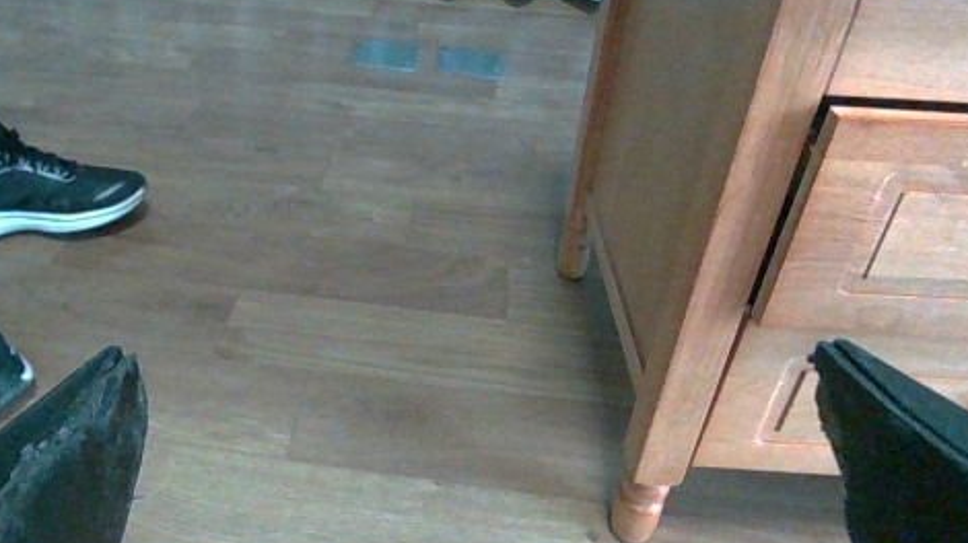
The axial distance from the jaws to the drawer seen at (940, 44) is 32.0 cm.
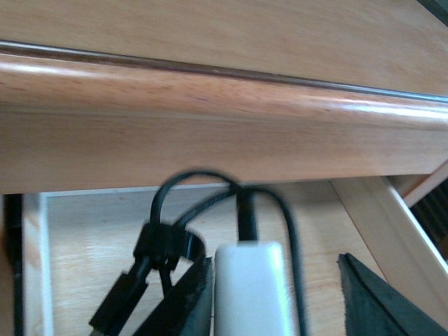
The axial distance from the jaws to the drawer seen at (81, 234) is 15.8 cm.
